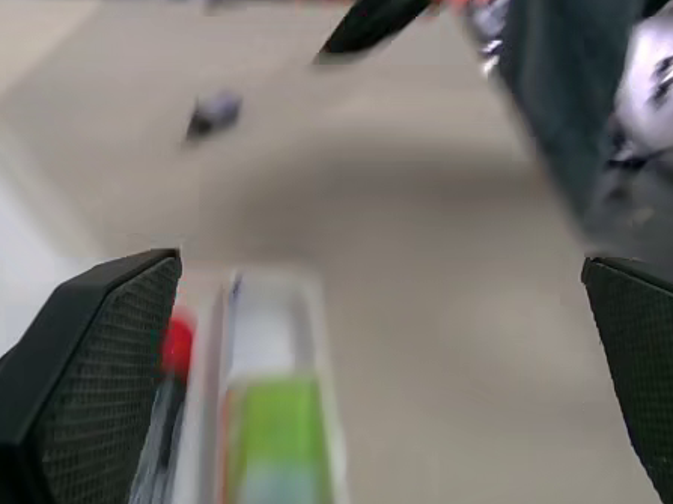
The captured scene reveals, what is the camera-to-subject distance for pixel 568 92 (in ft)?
2.893

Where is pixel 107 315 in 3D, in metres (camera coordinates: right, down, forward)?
(-0.028, 0.008, 0.072)

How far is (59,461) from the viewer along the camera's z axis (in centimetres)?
6.1

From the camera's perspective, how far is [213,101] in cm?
45.8

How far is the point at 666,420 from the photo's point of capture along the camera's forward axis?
3.09 inches

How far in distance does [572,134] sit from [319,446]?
0.812 metres

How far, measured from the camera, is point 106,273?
84 mm

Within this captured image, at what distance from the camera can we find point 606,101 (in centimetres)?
88.2

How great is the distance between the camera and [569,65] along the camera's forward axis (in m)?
0.868

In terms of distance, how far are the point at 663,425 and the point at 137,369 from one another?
2.81 inches

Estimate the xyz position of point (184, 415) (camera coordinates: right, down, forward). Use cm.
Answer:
(-5.8, 6.3, 23.0)

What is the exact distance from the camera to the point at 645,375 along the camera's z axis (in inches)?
3.31

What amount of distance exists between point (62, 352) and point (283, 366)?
19.3cm

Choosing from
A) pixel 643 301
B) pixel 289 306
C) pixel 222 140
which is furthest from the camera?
pixel 222 140

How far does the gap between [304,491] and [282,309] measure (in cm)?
9.4

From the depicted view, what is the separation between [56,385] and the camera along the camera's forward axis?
0.061 metres

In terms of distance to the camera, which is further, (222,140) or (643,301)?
(222,140)

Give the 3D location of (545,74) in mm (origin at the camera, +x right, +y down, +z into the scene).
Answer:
(312, -267, 878)

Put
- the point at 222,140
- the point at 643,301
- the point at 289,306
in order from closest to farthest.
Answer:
1. the point at 643,301
2. the point at 289,306
3. the point at 222,140

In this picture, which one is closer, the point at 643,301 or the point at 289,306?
the point at 643,301

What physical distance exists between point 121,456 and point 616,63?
3.088 feet
